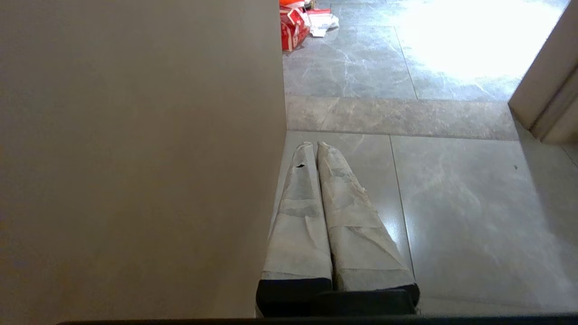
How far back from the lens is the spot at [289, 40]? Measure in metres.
1.62
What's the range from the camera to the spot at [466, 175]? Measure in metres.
0.99
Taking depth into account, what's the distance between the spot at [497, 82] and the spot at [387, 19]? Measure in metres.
0.88
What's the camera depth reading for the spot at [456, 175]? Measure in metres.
1.00
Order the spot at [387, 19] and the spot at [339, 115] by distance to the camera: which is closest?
spot at [339, 115]
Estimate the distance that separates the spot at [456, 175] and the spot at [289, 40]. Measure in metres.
1.12
